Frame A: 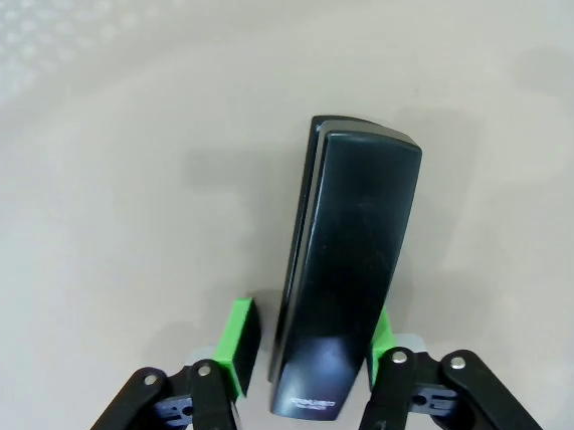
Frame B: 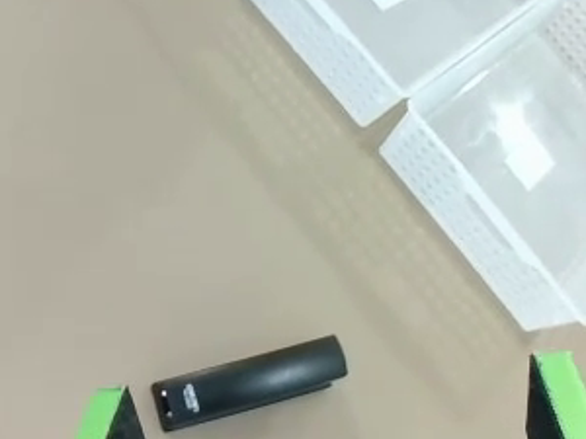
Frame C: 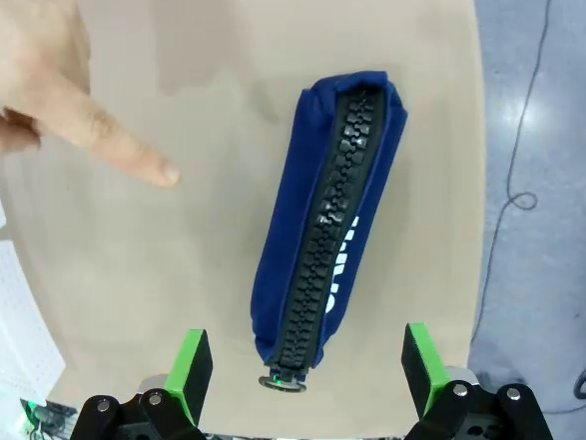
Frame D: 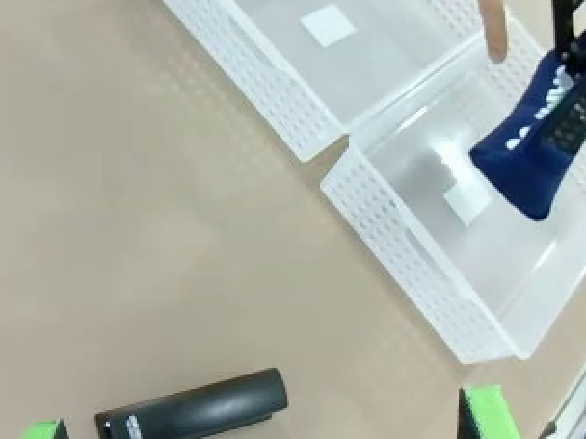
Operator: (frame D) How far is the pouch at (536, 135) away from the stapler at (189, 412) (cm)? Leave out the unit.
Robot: 30.2
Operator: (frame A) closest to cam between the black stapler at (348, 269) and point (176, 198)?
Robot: black stapler at (348, 269)
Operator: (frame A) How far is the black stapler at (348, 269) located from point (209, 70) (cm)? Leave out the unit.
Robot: 9.9
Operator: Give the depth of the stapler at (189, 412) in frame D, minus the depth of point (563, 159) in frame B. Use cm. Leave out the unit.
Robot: -23.1
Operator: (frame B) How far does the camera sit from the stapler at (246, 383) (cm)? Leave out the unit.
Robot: 41.9
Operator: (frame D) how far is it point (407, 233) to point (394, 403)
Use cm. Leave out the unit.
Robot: 13.0
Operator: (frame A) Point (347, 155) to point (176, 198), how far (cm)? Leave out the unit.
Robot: 8.5
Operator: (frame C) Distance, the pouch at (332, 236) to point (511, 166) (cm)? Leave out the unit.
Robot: 116.2
